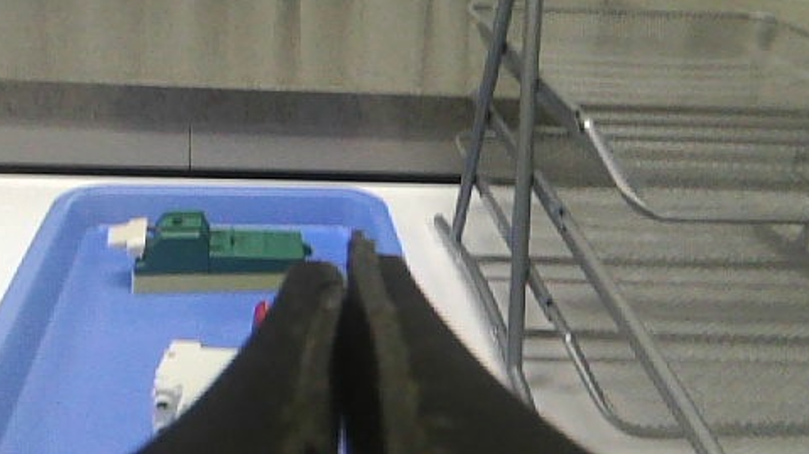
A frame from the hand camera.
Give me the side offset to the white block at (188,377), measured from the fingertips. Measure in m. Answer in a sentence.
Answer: Taken left-right from the claw, the white block at (188,377) is located 0.078 metres to the left.
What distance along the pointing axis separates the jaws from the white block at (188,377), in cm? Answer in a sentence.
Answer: Along where the gripper points, the separation between its tips and the white block at (188,377) is 26.9 centimetres.
